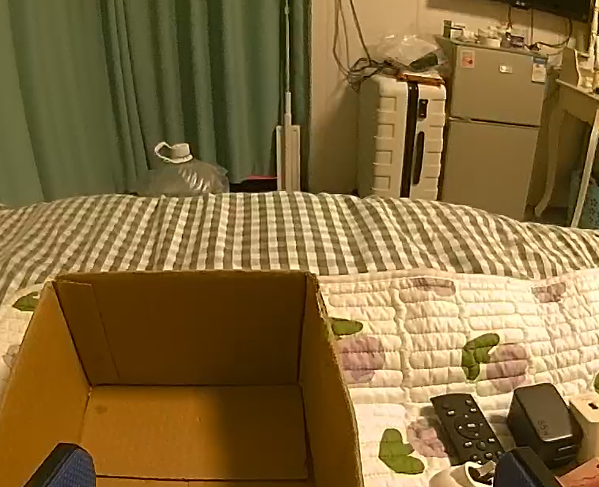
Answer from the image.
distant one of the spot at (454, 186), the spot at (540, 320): The spot at (454, 186)
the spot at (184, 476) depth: 0.30m
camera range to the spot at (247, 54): 2.11m
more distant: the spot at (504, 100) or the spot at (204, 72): The spot at (204, 72)
